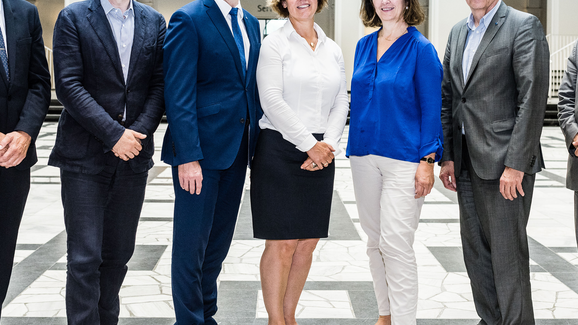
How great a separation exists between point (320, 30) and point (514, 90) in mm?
880

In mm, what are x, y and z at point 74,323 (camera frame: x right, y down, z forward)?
(-820, 615, 2680)

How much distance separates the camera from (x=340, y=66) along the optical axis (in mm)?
2977

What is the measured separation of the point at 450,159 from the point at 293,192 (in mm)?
737

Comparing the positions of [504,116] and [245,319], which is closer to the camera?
[504,116]

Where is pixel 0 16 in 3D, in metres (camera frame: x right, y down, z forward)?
(-1.10, -0.56, 2.67)

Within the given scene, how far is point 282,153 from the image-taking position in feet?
9.36

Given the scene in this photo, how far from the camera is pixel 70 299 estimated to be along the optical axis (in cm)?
269

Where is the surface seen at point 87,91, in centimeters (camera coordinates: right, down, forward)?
(-78, -27, 269)

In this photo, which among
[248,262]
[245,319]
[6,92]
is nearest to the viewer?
[6,92]

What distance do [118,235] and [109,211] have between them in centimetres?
11

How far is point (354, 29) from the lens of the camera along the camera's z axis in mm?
17987

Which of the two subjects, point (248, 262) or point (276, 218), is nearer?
point (276, 218)

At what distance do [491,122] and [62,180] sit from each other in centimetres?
178

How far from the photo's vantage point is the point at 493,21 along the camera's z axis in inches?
114

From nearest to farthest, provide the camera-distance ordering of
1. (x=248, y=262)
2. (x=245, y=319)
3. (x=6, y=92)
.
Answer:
(x=6, y=92) → (x=245, y=319) → (x=248, y=262)

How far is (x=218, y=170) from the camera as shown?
9.40ft

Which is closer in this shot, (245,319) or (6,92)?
(6,92)

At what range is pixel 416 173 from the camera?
111 inches

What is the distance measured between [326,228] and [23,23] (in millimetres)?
1470

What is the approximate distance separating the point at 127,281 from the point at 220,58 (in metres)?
1.73

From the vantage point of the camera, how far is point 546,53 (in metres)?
2.83

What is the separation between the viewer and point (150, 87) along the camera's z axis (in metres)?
2.85
